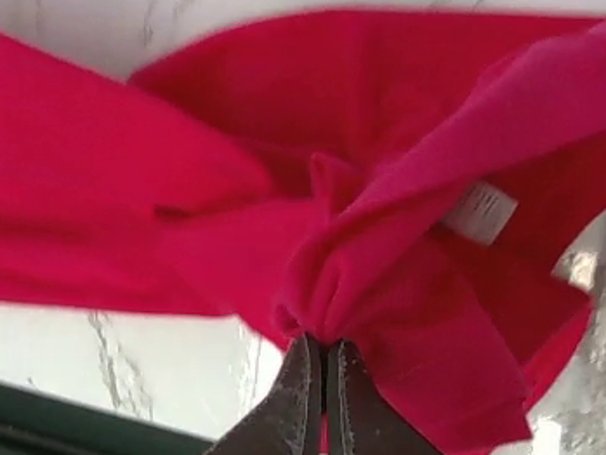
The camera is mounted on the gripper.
Which of pixel [252, 106] or pixel [572, 165] is the shorter distance from the camera?
(A) pixel [252, 106]
(B) pixel [572, 165]
Answer:
B
Compute the depth of pixel [339, 85] in camera coordinates.
(A) 0.568 metres
(B) 0.314 metres
(C) 0.174 metres
Answer:
B
Farther one, pixel [514, 200] or pixel [179, 327]?
(A) pixel [179, 327]
(B) pixel [514, 200]
Answer:
A
What depth does the camera see pixel [245, 136] at?
(A) 0.709 metres
(B) 0.327 metres
Answer:
B
